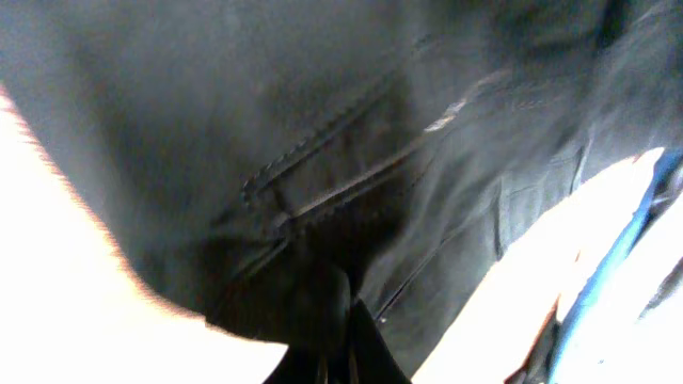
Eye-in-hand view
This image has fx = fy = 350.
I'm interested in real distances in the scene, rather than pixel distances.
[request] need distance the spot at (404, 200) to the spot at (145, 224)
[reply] 99 millimetres
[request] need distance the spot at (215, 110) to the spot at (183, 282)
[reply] 55 millimetres
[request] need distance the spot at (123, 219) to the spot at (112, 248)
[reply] 9 millimetres
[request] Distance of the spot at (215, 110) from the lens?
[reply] 93 millimetres
